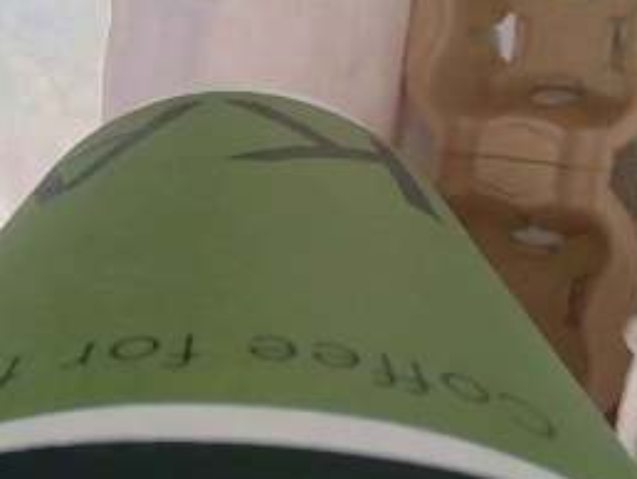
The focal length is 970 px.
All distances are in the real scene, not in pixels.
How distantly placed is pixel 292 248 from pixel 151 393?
0.03 metres

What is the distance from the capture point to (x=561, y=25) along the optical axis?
38.2 cm

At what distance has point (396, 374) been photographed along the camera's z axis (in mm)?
71

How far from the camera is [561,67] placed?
38.2 centimetres

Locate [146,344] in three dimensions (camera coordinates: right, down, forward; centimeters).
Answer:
(-1.3, 0.8, 7.1)

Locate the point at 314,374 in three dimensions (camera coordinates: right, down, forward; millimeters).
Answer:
(0, 9, 68)

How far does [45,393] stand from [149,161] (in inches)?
2.19

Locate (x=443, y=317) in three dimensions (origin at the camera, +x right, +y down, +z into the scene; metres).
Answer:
(0.010, 0.007, 0.086)

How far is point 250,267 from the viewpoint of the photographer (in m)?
0.09

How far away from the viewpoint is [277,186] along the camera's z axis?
107 millimetres

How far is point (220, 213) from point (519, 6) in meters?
0.31

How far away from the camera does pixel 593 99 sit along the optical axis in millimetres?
376

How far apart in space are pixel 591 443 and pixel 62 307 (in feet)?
0.14

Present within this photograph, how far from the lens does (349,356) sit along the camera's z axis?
72 millimetres

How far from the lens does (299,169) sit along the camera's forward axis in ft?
0.37

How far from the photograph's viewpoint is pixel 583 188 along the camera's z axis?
375 millimetres
